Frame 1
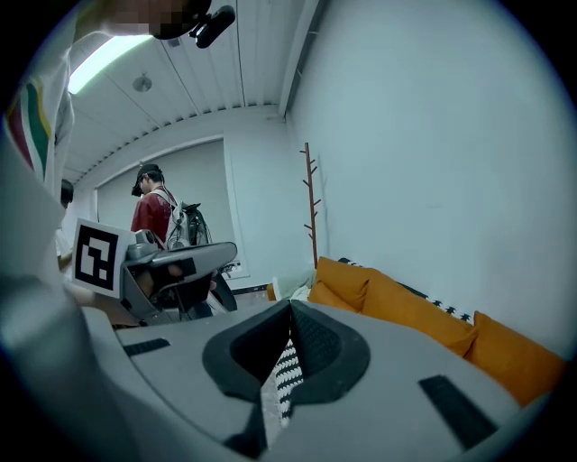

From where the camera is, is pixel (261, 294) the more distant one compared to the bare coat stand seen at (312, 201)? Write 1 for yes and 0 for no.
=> 1
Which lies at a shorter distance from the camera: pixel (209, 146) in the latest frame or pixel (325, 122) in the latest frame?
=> pixel (325, 122) in the latest frame
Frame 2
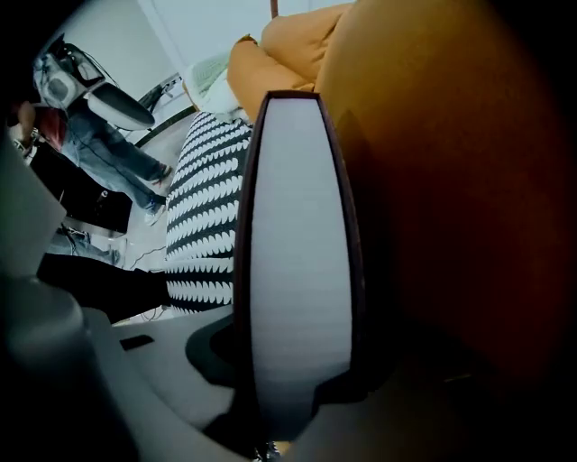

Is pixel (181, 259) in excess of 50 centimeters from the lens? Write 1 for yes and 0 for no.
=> 0
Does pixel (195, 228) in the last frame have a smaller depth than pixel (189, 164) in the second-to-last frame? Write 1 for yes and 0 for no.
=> 1
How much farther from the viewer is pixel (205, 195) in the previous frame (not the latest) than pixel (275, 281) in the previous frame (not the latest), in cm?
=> 88
